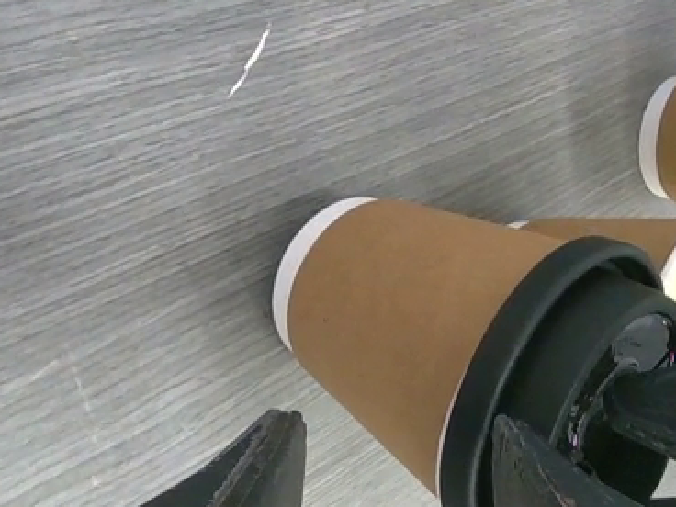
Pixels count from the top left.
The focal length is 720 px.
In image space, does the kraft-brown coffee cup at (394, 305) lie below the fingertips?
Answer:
No.
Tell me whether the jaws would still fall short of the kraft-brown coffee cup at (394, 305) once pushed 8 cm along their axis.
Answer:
No.
